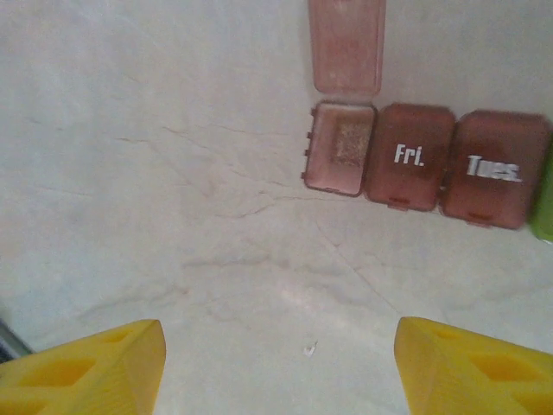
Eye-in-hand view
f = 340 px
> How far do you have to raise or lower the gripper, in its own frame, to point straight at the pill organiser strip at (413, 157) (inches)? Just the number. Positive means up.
1.3
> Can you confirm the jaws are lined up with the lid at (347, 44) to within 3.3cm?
no
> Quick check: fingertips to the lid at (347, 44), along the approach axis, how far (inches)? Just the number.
2.8
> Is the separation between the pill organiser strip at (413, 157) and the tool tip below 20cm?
yes
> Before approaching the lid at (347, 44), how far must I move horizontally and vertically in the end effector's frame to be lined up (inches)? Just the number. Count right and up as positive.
(1.0, 2.8)
